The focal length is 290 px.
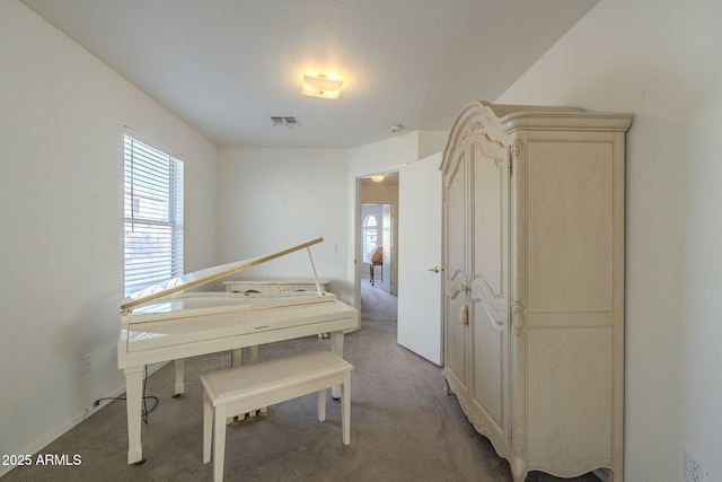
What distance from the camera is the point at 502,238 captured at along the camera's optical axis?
143 cm

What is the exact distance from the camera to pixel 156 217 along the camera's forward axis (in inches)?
109

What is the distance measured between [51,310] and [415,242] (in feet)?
9.26

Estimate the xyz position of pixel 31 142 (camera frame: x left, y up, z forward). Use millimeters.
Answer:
(1813, 539, 1619)

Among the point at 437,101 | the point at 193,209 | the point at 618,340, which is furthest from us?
the point at 193,209

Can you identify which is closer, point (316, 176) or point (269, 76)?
point (269, 76)

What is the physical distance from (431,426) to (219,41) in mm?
2755

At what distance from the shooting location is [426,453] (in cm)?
167

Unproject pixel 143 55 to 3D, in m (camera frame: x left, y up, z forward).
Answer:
(1.44, 1.23, 1.96)

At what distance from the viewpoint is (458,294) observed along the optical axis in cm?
200

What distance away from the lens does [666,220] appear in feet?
3.91

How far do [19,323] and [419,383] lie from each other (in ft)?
8.55

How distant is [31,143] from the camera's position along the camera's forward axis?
162cm

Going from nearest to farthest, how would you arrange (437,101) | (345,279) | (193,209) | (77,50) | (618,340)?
(618,340)
(77,50)
(437,101)
(193,209)
(345,279)

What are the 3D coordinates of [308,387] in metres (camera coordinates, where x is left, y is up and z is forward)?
(0.29, -0.80, 1.60)

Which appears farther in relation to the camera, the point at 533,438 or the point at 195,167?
the point at 195,167

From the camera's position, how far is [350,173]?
4.02 meters

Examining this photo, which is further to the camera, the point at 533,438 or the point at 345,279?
the point at 345,279

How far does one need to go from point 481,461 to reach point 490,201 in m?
1.41

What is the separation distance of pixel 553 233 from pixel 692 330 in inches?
22.5

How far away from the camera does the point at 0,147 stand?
1.48 metres

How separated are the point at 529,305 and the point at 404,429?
1.15 metres

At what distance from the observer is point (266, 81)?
7.47 ft
